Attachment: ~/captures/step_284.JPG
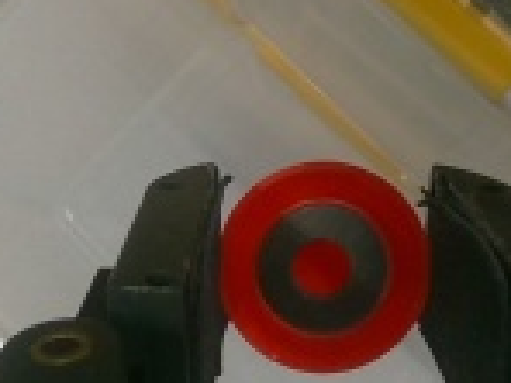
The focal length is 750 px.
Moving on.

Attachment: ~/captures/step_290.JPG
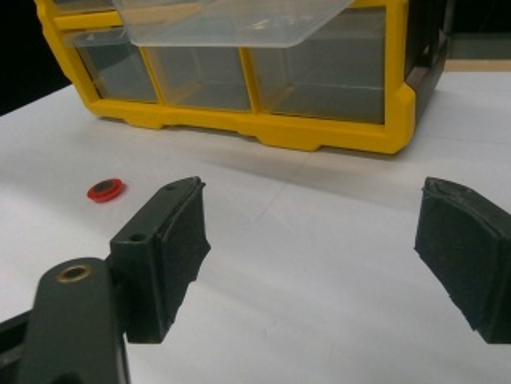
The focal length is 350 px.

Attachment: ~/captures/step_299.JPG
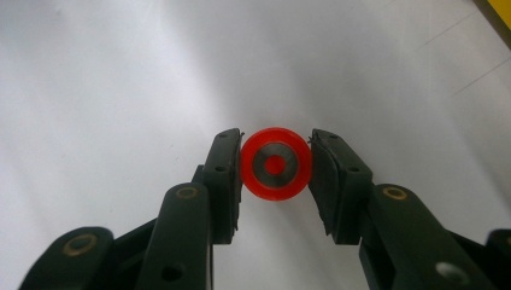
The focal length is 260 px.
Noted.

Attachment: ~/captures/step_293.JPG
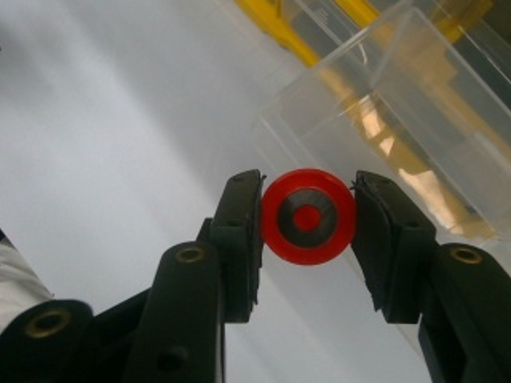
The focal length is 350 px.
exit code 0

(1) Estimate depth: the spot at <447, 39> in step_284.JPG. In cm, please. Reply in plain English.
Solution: 18.2 cm from the camera.
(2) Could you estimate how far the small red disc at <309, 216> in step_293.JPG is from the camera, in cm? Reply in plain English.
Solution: I'd say 9.2 cm.
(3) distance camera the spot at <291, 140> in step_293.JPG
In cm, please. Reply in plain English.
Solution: Maybe 12.4 cm.
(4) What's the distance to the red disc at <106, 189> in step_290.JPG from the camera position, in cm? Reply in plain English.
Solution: Estimated at 30.3 cm.
